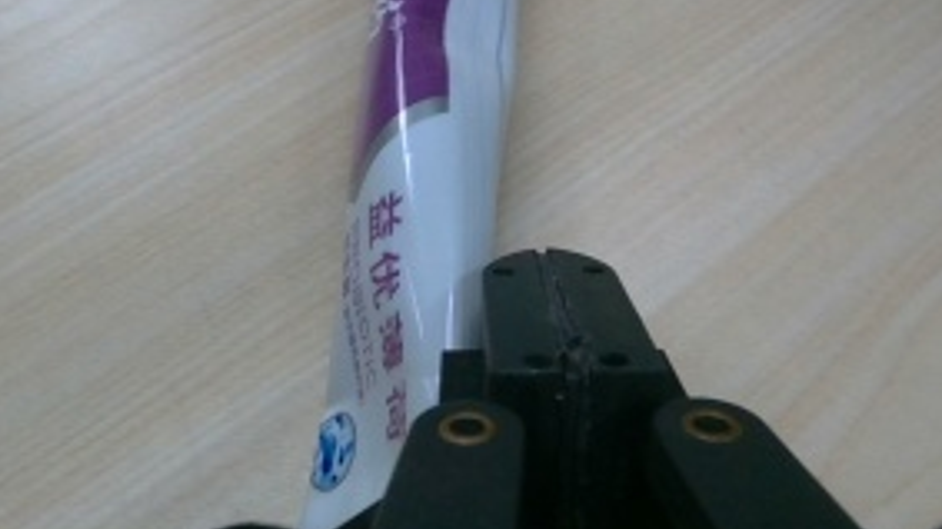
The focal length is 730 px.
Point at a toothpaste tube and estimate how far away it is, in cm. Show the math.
Location: (424, 194)
Endpoints: (353, 189), (495, 209)
Size in pixels = sqrt((495 - 353)**2 + (209 - 189)**2) = 143 px
Physical size ~ 2.3 cm
Distance from the camera = focal length * physical size / size in pixels = 730 * 2.3 / 143 = 11.7 cm
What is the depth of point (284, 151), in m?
0.155
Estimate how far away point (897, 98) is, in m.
0.162
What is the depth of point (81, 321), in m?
0.136
